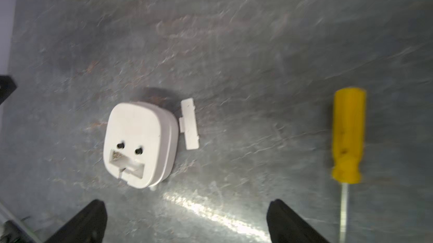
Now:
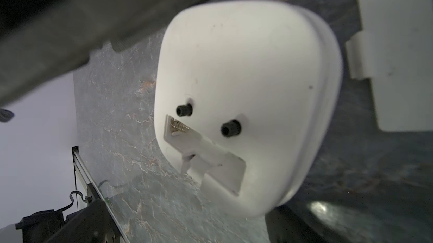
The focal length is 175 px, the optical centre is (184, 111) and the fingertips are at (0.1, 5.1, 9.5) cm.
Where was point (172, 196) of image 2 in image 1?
[107, 200]
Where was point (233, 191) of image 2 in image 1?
[140, 177]
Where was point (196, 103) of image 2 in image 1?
[125, 142]
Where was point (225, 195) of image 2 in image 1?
[137, 180]
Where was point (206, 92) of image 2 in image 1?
[130, 137]
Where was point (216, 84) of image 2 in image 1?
[133, 132]
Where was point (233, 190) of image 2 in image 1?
[138, 175]
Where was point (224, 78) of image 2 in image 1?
[136, 130]
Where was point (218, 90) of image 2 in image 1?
[134, 135]
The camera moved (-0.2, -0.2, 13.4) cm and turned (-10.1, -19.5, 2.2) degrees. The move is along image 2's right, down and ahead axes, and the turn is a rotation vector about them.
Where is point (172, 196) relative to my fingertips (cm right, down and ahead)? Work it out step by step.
In image 1: (107, 200)
Lens distortion: small
Corrected for the turn = (107, 200) rotated by (10.1, 19.5, -2.2) degrees = (176, 160)
Parallax in y = 160 - 196 = -36 px
Pixels from centre = 160 - 111 = 49 px
Depth = (focal length * move down - pixels from centre * move ahead) / parallax = (175 * (-0.2) - 49 * 13.4) / (-36) = (-35 - 656.6) / (-36) = -691.6 / (-36) = 19.2 cm
Right of the camera: about -1.3 cm
Down from the camera: about 8.7 cm
Offset = (right, down, depth) - fingertips = (-1.3, 8.7, 19.2) - (0.1, 5.1, 9.5) = (-1.4, 3.6, 9.7) cm
Between the fingers? no
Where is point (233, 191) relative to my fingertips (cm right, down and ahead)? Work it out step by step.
In image 1: (140, 177)
Lens distortion: small, but non-square pixels can throw off triangulation
Depth: about 7.9 cm
Right of the camera: about 2.2 cm
Down from the camera: about 3.4 cm
Offset = (right, down, depth) - fingertips = (2.2, 3.4, 7.9) - (0.1, 5.1, 9.5) = (2.1, -1.7, -1.6) cm
Between the fingers? no
